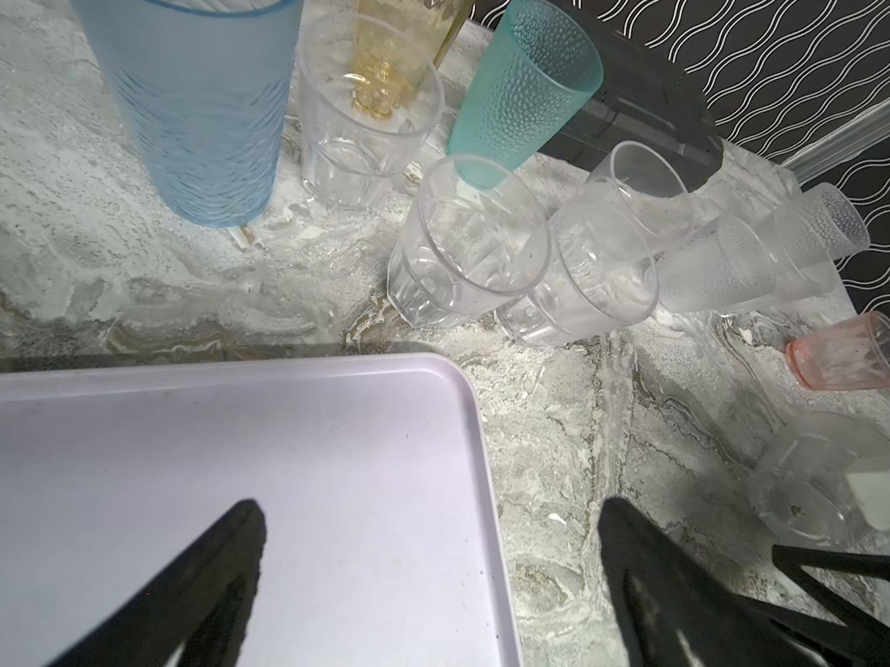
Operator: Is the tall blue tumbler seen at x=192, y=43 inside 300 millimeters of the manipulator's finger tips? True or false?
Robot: true
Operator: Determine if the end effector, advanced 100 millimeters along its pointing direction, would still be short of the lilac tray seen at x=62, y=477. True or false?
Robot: false
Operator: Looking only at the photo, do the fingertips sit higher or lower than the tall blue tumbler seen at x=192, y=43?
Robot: lower
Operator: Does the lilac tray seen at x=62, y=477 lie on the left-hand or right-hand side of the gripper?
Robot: left
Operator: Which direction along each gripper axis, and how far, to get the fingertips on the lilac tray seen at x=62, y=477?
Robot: left: 167 millimeters, then down: 55 millimeters, then forward: 59 millimeters
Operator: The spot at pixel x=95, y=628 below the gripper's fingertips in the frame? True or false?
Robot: true
